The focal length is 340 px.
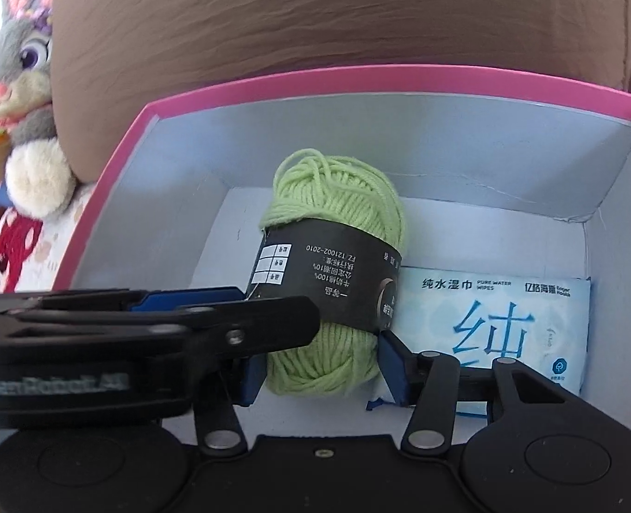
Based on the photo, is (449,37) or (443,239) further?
(443,239)

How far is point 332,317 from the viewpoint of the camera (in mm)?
140

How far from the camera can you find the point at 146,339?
2.54 inches

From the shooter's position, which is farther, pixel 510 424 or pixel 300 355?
pixel 300 355

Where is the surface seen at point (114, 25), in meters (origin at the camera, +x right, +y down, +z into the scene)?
(-0.175, -0.200, 0.211)

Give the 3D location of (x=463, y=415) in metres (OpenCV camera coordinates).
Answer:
(0.076, 0.082, 0.152)

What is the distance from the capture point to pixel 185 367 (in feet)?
0.226

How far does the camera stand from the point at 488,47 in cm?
12.4

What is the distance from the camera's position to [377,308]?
147 mm

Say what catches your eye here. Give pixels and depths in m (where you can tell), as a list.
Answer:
- box [374,75]: 0.135 m
- grey plush rabbit [15,80]

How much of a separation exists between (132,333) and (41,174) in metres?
0.470

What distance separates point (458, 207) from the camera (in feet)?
0.673

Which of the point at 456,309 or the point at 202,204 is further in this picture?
the point at 202,204

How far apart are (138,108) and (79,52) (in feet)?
0.406

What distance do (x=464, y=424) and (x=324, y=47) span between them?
8.35 inches

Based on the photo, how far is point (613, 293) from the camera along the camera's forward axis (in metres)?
0.117

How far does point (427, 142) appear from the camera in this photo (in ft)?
0.536

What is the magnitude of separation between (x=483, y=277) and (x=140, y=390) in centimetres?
16.5
